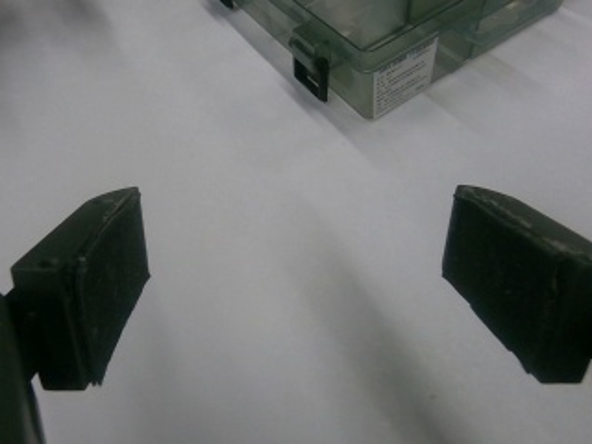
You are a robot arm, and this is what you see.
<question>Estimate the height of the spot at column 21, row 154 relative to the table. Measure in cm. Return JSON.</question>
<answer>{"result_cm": 0.0}</answer>
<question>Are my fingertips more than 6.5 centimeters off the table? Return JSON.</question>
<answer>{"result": false}</answer>
